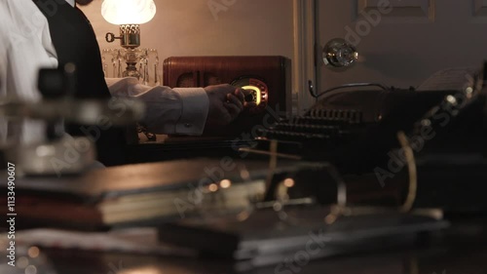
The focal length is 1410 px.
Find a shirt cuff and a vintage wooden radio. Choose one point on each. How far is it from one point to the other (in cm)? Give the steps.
Shirt cuff: pixel (192, 110), depth ≈ 349.1 cm
Vintage wooden radio: pixel (242, 76), depth ≈ 381.9 cm
Difference across the image ≈ 15.7 cm
Depth difference = 381.9 - 349.1 = 32.8 cm
Distance = √(difference across the image² + depth difference²) = √(15.7² + 32.8²) = 36.4 cm
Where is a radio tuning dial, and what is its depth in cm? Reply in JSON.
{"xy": [254, 92], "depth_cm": 380.3}
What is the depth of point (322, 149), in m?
2.23
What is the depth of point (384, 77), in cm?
434.4
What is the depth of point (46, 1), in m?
3.16
